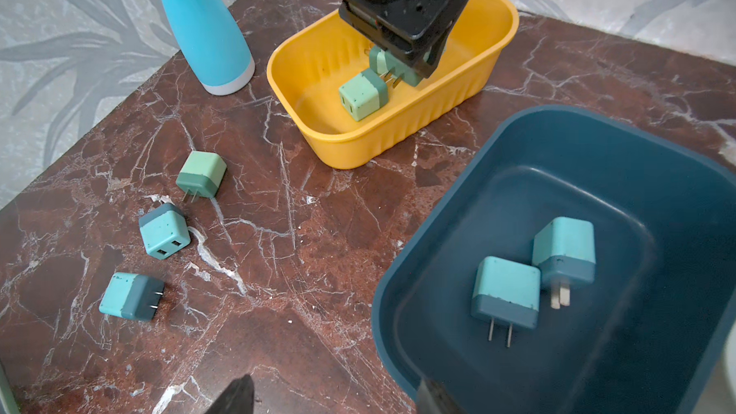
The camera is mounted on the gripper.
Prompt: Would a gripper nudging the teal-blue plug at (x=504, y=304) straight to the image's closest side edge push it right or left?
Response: Right.

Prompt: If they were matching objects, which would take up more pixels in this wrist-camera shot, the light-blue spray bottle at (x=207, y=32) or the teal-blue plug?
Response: The teal-blue plug.

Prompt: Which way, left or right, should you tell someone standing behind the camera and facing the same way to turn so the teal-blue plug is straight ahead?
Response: Right.

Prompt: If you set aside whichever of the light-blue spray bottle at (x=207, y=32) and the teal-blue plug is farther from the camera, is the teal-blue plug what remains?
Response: Yes.

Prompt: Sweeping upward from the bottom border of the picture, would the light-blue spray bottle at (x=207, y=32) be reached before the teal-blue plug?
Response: No.

